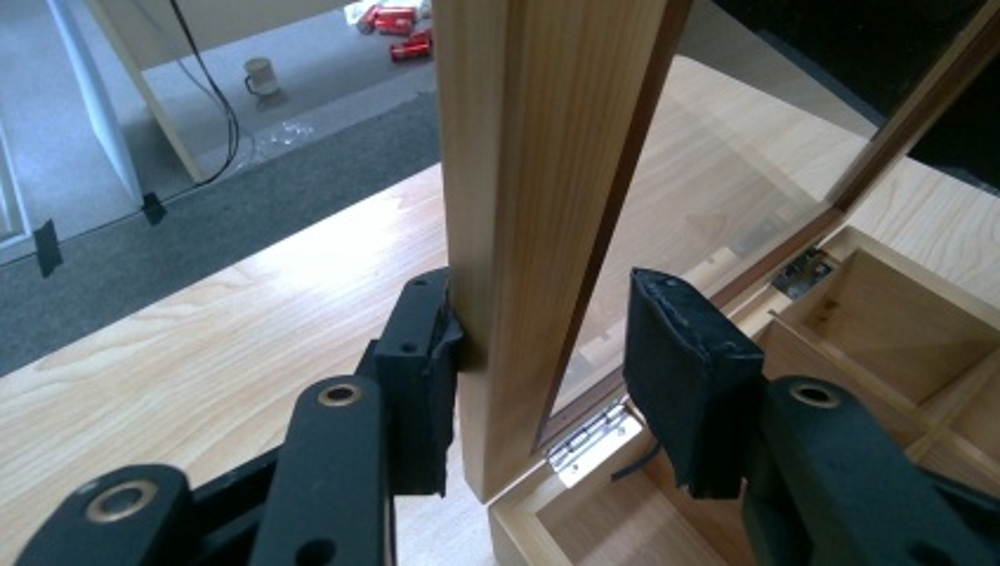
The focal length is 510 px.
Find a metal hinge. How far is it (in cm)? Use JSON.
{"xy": [612, 428], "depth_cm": 19.7}
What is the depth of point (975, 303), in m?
0.226
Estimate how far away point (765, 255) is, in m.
0.231
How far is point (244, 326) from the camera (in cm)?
32.1
